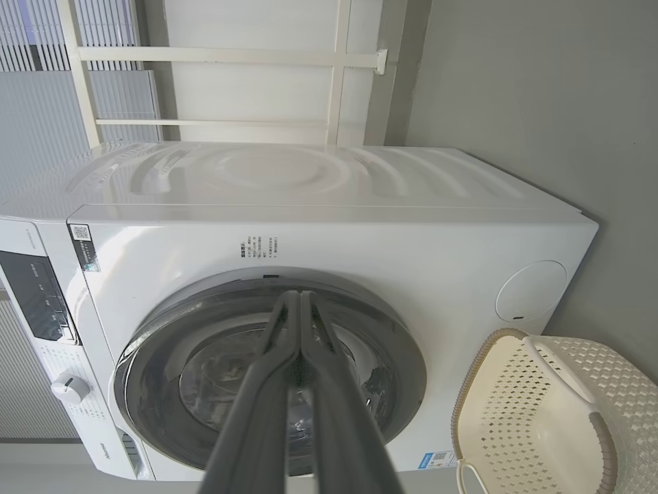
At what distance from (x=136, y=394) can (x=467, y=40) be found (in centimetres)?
95.5

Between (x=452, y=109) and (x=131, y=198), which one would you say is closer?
(x=131, y=198)

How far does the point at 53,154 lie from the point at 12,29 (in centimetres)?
38.3

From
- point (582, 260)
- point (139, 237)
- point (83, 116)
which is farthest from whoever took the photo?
point (83, 116)

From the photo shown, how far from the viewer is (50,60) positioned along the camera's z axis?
3.012 feet

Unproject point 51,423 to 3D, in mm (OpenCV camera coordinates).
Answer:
(-1511, 971, 1630)

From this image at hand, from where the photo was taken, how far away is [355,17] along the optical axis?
1057mm

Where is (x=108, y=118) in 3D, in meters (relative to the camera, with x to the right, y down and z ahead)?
(-0.735, -0.432, 1.036)

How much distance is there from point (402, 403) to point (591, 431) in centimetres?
25.6

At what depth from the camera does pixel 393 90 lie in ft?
3.365

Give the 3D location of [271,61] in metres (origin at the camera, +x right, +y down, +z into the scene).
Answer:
(-0.176, -0.577, 1.022)

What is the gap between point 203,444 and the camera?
21.72 inches

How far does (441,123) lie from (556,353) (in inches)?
25.48

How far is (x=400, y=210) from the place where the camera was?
0.446 meters

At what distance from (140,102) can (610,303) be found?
125.6 centimetres

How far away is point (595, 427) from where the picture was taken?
0.334 metres

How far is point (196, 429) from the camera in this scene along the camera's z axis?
542mm

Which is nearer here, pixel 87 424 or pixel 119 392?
pixel 119 392

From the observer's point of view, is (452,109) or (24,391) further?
(24,391)

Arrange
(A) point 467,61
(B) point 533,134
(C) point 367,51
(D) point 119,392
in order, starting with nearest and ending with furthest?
(D) point 119,392, (B) point 533,134, (A) point 467,61, (C) point 367,51

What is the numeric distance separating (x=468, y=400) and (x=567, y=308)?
0.203 m

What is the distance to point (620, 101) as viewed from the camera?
0.442m

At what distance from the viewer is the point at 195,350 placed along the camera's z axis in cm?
44.8
